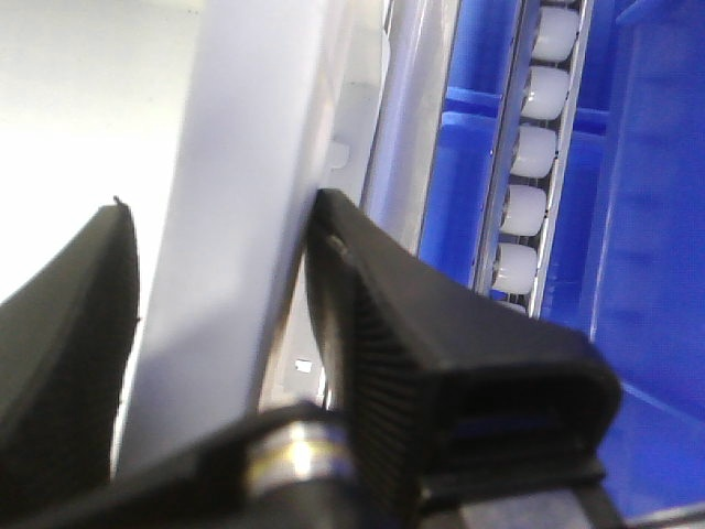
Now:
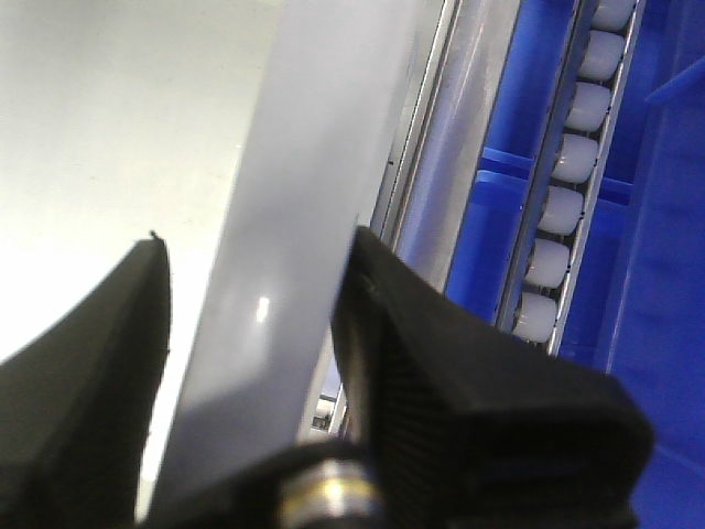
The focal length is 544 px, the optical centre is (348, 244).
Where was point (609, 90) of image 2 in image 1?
[577, 13]
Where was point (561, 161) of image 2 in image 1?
[530, 97]
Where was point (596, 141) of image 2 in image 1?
[566, 71]
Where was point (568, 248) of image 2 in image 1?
[544, 191]
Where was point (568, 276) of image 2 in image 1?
[547, 221]
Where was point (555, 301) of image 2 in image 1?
[535, 249]
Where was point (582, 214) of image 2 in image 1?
[556, 153]
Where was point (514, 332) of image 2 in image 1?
[494, 287]
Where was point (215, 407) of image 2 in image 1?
moved
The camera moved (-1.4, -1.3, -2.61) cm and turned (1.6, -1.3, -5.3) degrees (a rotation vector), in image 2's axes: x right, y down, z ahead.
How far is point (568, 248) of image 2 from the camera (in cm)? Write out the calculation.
Same point in image 1: (544, 191)
Lens distortion: small
With the camera's turn undone = (544, 191) rotated by (-1.6, 1.3, 5.3) degrees = (561, 225)
Parallax in y = 225 − 248 = -23 px
Pixels from centre = 225 − 244 = -19 px
Depth = (focal length × move down − pixels from centre × move ahead) ÷ parallax = (544 × (-1.3) − (-19) × (-2.61)) ÷ (-23) = (-707.2 − 49.59) ÷ (-23) = -756.79 ÷ (-23) = 32.9 cm
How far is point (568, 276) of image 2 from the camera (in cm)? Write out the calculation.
Same point in image 1: (547, 221)
Lens distortion: small
With the camera's turn undone = (547, 221) rotated by (-1.6, 1.3, 5.3) degrees = (562, 255)
Parallax in y = 255 − 276 = -21 px
Pixels from centre = 255 − 244 = 11 px
Depth = (focal length × move down − pixels from centre × move ahead) ÷ parallax = (544 × (-1.3) − 11 × (-2.61)) ÷ (-21) = (-707.2 − (-28.71)) ÷ (-21) = -678.49 ÷ (-21) = 32.3 cm
